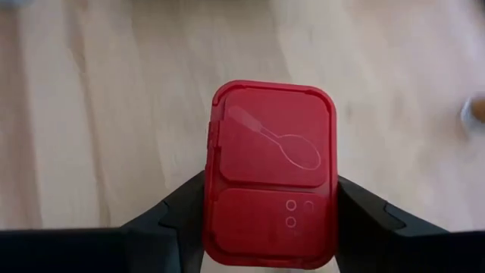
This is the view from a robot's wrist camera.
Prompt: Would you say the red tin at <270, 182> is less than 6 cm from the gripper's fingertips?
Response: yes

